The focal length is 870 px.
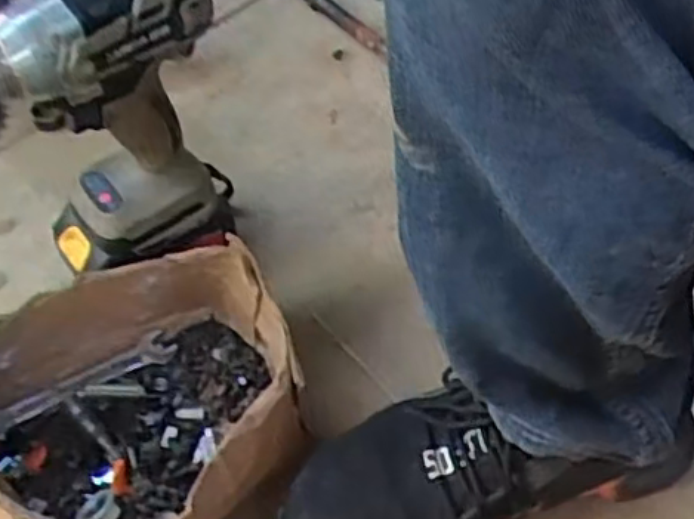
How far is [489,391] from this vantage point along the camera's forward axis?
1.347ft

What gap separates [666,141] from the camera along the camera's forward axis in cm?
23.4

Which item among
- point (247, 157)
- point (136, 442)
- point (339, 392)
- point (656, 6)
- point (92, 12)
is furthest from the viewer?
point (247, 157)

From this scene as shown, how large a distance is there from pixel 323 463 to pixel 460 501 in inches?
3.37

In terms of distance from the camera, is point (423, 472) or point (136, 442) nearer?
point (423, 472)

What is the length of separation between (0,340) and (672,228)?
17.54 inches

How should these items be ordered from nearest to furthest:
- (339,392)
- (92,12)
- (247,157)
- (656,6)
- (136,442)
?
(656,6), (92,12), (136,442), (339,392), (247,157)

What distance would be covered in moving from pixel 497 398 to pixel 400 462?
4.50 inches

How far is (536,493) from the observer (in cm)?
48.9

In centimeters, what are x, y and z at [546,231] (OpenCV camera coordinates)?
(6.7, -0.9, 28.8)

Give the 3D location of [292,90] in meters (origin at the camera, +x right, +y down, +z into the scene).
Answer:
(-0.050, -0.156, 0.800)

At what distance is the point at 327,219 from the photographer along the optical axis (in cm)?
70.1

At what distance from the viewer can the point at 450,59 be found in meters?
0.23

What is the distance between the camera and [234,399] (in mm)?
601

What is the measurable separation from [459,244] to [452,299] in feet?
0.12

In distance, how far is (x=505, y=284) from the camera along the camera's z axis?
345 millimetres

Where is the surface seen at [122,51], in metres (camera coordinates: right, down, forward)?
(-0.125, -0.116, 0.485)

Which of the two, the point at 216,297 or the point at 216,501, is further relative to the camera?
the point at 216,297

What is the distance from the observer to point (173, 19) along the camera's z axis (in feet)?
1.63

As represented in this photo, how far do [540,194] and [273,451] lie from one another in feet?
1.01

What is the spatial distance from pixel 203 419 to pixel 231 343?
0.06 metres

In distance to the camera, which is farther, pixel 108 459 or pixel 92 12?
pixel 108 459

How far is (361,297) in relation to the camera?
668mm
